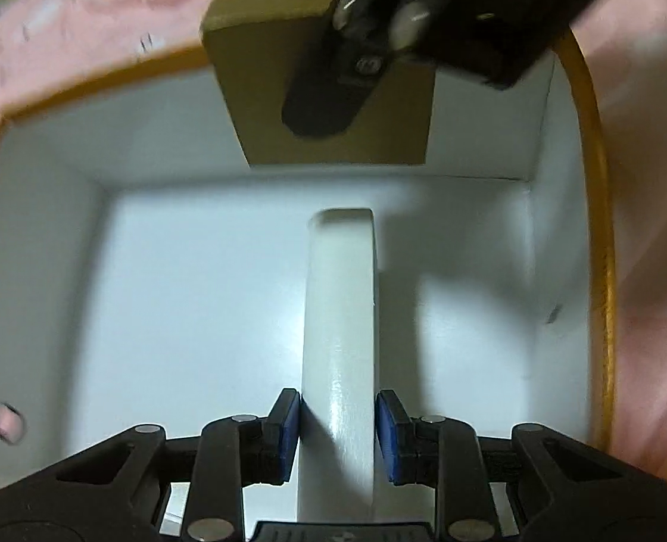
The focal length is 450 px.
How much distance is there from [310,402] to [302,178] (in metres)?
0.142

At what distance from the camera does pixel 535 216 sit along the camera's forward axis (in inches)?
7.70

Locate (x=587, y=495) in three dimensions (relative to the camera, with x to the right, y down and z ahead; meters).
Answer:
(0.043, 0.037, 0.059)

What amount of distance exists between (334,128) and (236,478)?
0.287ft

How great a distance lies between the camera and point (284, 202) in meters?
0.239

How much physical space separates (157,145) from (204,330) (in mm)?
114

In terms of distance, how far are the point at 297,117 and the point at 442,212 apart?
12.1cm

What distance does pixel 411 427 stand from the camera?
0.355 ft

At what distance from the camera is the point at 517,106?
0.167 m

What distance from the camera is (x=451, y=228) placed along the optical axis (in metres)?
0.209

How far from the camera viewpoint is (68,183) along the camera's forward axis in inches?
9.58

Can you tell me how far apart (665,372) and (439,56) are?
0.174 metres

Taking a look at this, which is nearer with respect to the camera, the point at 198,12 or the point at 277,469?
the point at 277,469

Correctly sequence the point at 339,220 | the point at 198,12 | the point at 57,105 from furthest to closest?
the point at 198,12 → the point at 57,105 → the point at 339,220

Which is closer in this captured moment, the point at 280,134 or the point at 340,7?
the point at 340,7

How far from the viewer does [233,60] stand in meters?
0.100

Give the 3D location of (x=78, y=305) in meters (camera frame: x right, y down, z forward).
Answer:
(-0.164, 0.020, 0.251)

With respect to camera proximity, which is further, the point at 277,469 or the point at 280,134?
the point at 280,134

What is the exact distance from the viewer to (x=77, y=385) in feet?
0.757

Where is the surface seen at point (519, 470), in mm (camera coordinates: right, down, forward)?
(40, 43, 83)

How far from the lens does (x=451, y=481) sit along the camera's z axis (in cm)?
7.3

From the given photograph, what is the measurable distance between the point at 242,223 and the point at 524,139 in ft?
0.497

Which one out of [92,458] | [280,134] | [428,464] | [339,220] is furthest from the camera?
[339,220]
